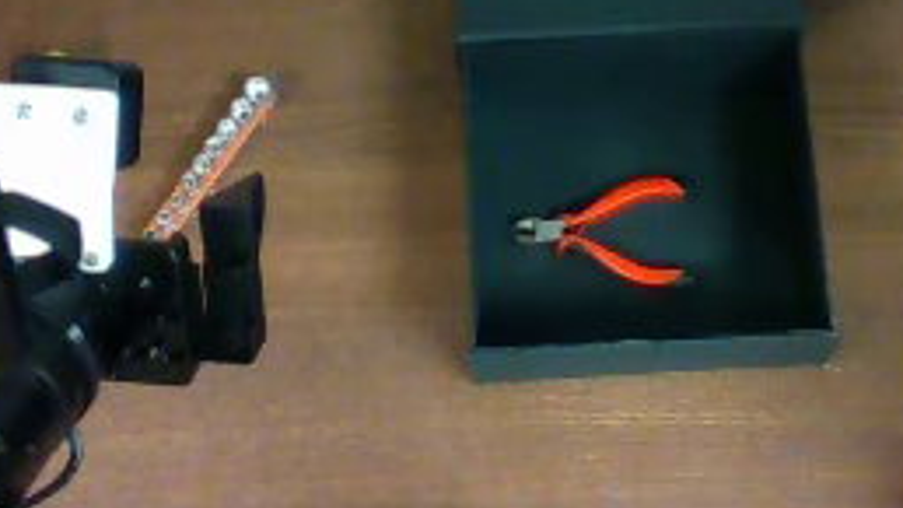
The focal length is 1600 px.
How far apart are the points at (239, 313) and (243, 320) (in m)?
0.003
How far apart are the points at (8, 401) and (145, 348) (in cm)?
8.6
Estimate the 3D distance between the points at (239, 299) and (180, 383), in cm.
3.9
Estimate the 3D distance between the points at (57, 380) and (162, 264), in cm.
5.9
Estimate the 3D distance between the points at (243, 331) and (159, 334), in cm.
3.4
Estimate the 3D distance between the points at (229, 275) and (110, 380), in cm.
6.3
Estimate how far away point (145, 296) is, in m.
0.604
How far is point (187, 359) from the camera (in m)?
0.614
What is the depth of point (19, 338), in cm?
52.2
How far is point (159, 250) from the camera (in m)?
0.593
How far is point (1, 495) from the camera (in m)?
0.492
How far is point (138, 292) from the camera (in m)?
0.603
